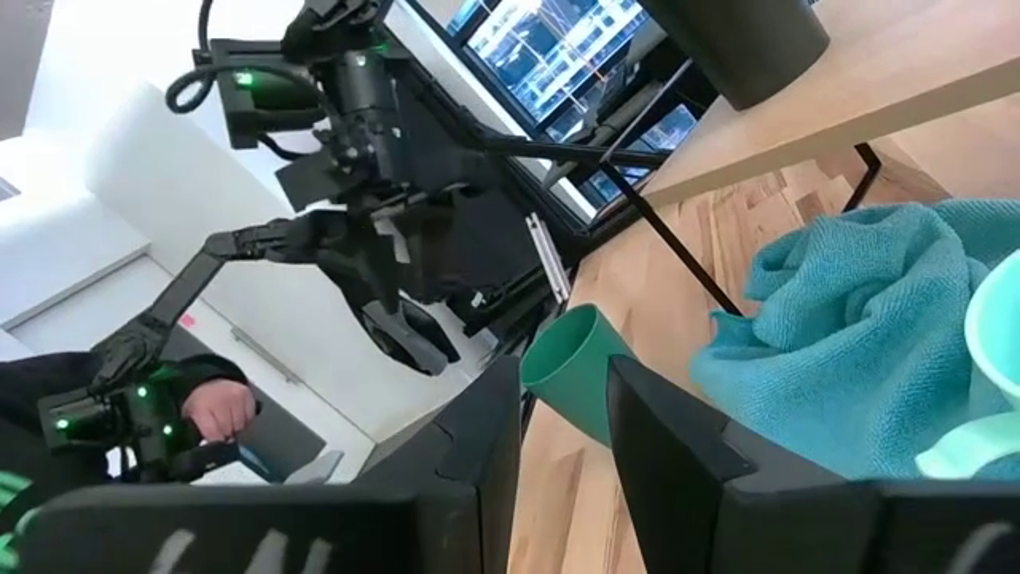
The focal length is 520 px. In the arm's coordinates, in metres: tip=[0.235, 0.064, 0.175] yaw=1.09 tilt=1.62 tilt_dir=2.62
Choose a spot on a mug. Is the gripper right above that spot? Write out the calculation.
Mug: pixel (982, 440)
Spot straight below the gripper: below the image
Gap right in the image ≈ 0.070 m
Gap up in the image ≈ 0.038 m
Image right, in the arm's axes = (cos(yaw), sin(yaw)) = (cos(1.09), sin(1.09)) = (0.462, 0.887)
Image up, in the arm's axes = (-sin(yaw), cos(yaw)) = (-0.887, 0.462)
Move = gap right * image right + gap up * image up = 0.070 * (0.462, 0.887) + 0.038 * (-0.887, 0.462) = (-0.001, 0.080) m
New position = tip + move = (0.235, 0.064) + (-0.001, 0.080) = (0.234, 0.144) m
Distance to move = sqrt((-0.001)^2 + 0.080^2) = 0.080 m
Lined up (within 0.02 m)? 0.080 >= 0.02, so no
